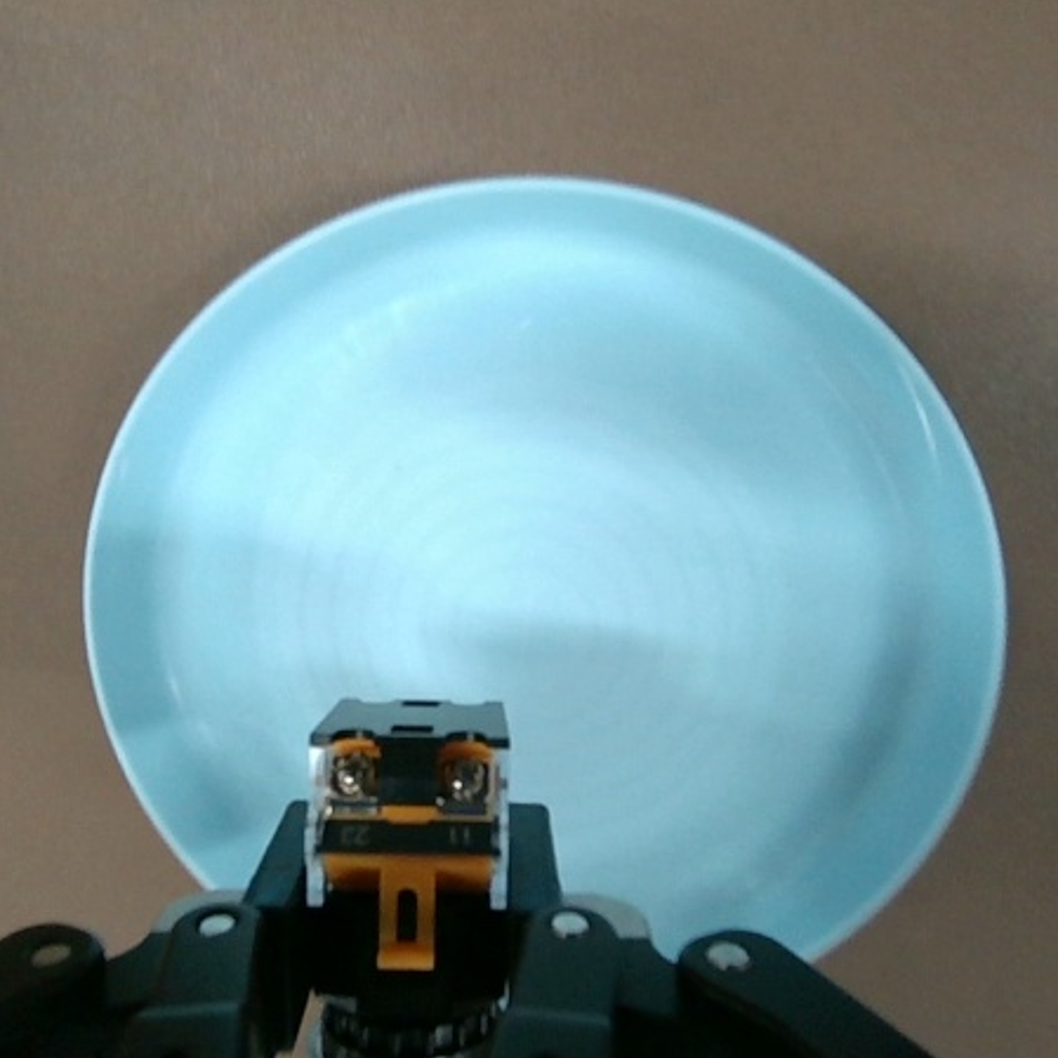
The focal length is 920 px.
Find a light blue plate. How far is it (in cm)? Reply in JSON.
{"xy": [554, 448], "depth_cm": 18.7}
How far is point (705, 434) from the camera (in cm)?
18.1
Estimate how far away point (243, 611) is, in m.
0.203
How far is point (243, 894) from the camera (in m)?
0.131
